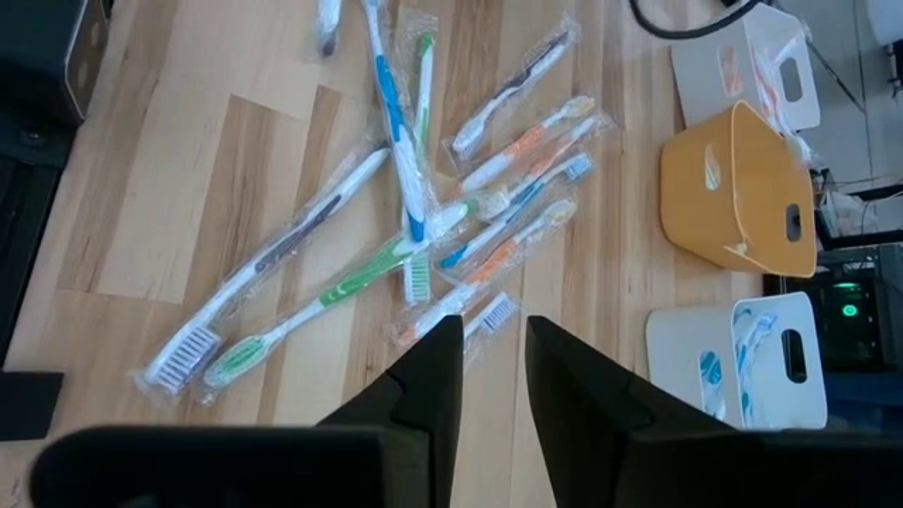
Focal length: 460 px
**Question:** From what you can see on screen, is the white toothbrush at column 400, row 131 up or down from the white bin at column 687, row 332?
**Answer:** Up

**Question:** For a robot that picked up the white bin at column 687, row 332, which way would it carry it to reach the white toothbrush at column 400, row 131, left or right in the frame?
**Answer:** Left

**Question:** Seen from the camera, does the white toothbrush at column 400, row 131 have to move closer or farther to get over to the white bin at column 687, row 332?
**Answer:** Farther

